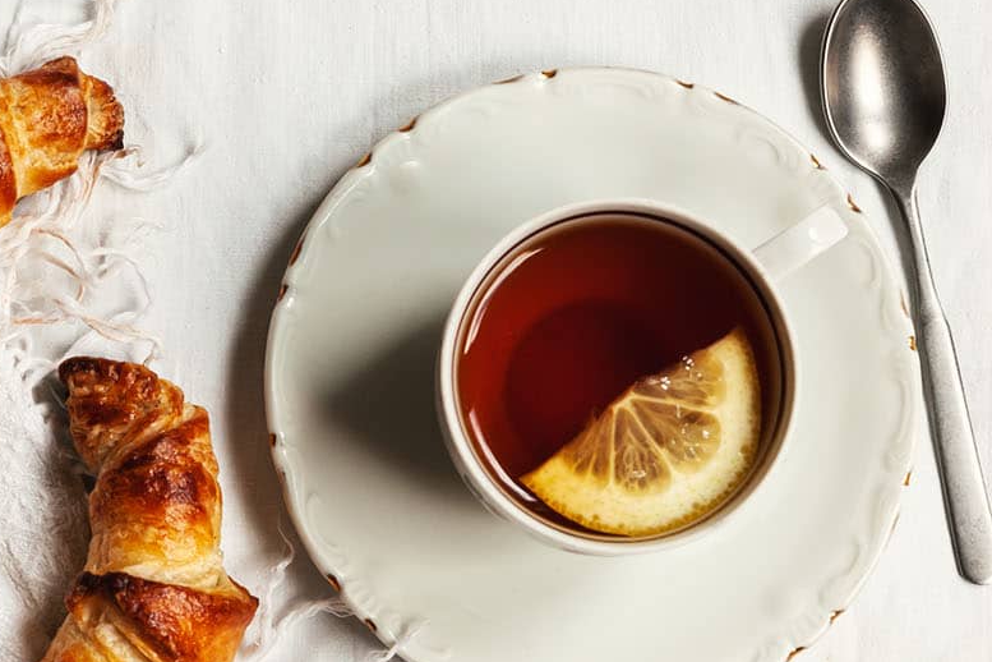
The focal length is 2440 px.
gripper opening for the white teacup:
74 mm.
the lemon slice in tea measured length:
51 mm.
